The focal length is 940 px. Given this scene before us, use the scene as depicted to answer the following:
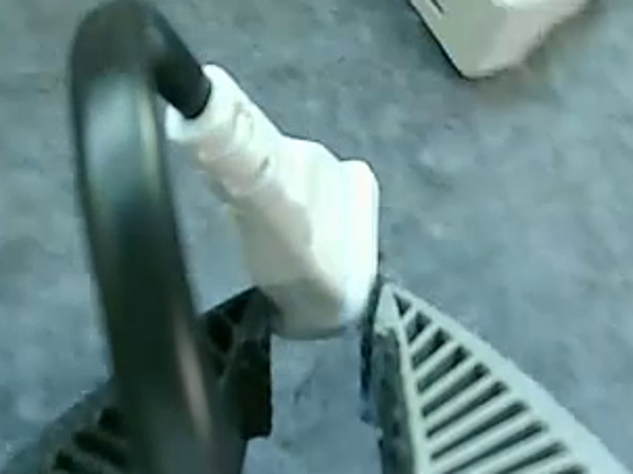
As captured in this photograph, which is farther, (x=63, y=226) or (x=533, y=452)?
(x=63, y=226)

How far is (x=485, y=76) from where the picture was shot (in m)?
0.25

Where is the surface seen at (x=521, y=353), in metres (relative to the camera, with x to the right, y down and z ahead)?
(0.047, 0.027, 0.217)

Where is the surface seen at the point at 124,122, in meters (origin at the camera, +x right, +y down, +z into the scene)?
(-0.015, -0.009, 0.072)

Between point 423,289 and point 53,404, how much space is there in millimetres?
84

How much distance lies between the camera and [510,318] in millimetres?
220

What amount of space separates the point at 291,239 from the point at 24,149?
118 millimetres

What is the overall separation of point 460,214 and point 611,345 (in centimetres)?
4.6

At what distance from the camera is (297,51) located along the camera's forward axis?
24.0 centimetres

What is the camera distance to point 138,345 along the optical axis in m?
0.07

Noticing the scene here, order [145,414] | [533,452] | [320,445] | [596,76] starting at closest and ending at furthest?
1. [145,414]
2. [533,452]
3. [320,445]
4. [596,76]

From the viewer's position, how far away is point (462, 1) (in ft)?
0.75

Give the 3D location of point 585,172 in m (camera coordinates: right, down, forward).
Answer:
(0.069, -0.017, 0.239)

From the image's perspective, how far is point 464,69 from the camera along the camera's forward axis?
0.24 metres

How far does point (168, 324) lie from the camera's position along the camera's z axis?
0.07 m

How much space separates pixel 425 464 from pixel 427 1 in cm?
16.9

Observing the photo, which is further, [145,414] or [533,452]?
[533,452]

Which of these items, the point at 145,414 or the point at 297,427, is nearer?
the point at 145,414

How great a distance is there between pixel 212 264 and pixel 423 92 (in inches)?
2.92

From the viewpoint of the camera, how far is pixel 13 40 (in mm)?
228

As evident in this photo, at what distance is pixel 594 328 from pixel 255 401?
0.407ft

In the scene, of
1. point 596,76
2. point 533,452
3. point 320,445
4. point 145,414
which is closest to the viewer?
point 145,414

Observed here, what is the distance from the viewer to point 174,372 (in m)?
0.07
